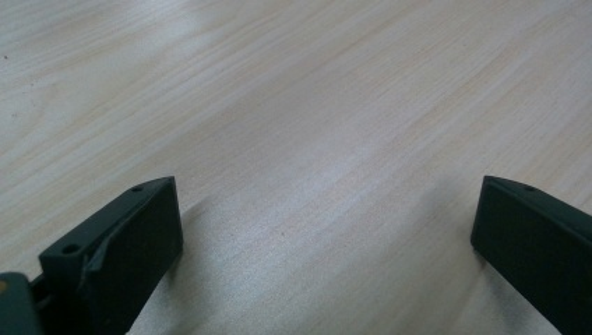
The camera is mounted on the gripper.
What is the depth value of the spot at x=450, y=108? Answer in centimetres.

12.1 cm

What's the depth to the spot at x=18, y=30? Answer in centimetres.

14.3 cm

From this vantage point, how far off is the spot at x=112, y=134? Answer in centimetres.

11.6 cm

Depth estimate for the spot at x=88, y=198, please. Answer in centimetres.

10.4 cm

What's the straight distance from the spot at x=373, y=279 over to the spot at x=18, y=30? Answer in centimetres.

19.1 cm

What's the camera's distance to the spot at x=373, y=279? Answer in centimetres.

9.1 cm

